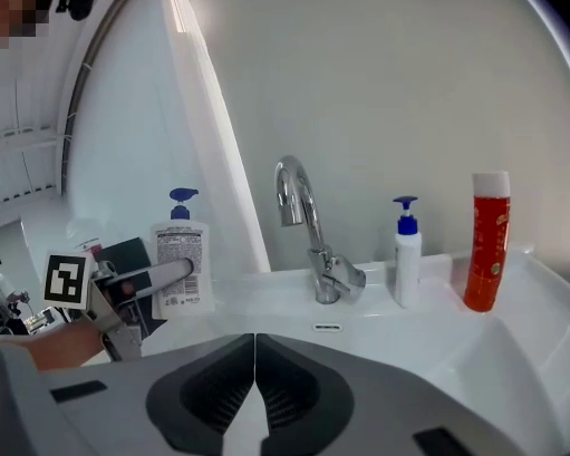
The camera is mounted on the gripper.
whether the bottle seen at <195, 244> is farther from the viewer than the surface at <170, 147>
no
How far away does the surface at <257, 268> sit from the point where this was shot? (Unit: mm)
about 564 millimetres
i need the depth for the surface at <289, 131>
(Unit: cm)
about 46.4 centimetres
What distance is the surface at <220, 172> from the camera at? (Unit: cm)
about 47.3 centimetres
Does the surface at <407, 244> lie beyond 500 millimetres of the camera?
no
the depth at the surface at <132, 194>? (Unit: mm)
about 572 millimetres
